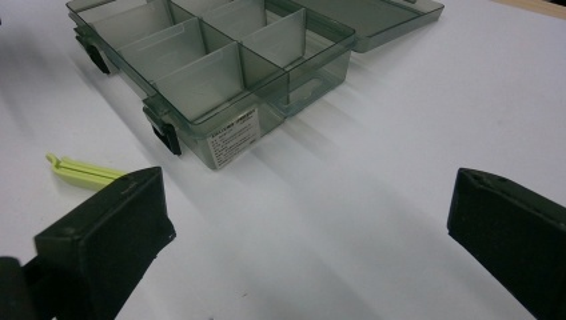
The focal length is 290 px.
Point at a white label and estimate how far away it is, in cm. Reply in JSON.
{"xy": [230, 140], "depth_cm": 16.8}
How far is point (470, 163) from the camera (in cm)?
17.6
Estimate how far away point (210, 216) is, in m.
0.16
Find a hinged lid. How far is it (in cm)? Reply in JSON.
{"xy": [382, 19], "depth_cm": 28.2}
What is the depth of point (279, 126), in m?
0.20
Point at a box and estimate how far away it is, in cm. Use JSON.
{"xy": [228, 63], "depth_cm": 19.5}
